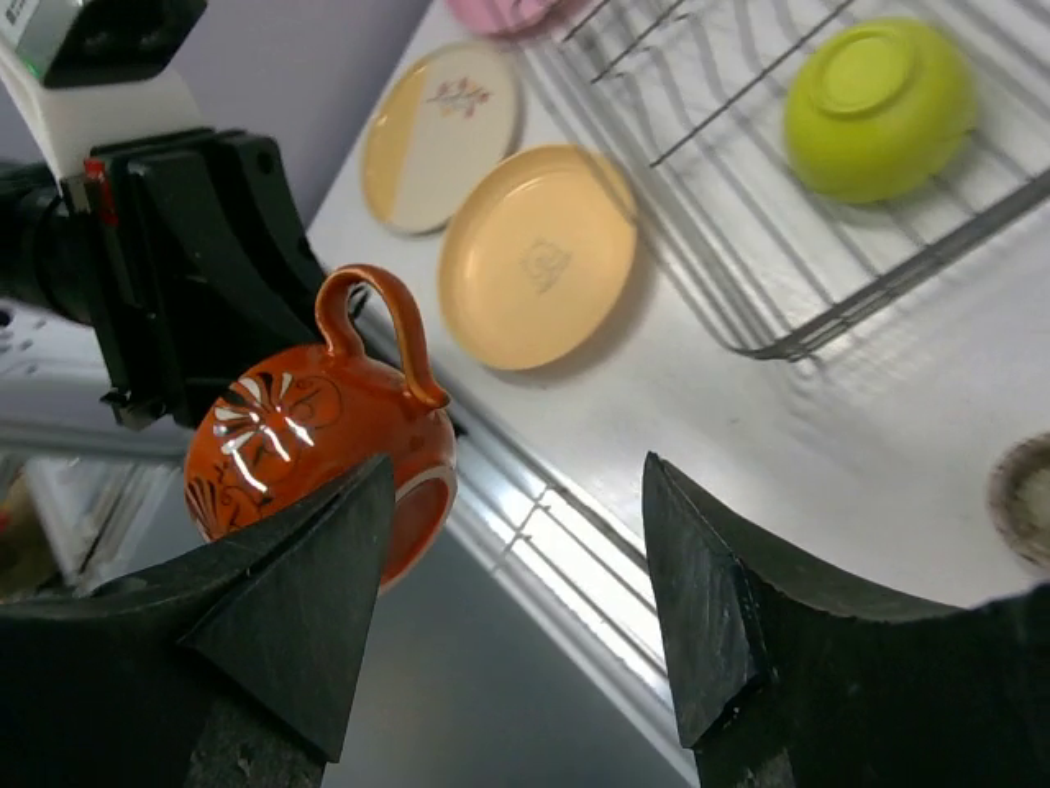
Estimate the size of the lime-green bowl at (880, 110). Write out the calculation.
Real span ~ 10.0 cm
Opposite edges: (826, 43), (926, 179)
Span in pixels = sqrt((926 - 826)**2 + (179 - 43)**2) = 169 px
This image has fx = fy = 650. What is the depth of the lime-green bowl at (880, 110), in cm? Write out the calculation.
Distance = focal length * real span / span in pixels = 650 * 10.0 / 169 = 38.5 cm
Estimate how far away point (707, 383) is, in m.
0.463
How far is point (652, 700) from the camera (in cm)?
44.3
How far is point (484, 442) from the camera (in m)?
0.563
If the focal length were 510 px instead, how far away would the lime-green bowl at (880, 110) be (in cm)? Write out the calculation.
Distance = focal length * real span / span in pixels = 510 * 10.0 / 169 = 30.2 cm
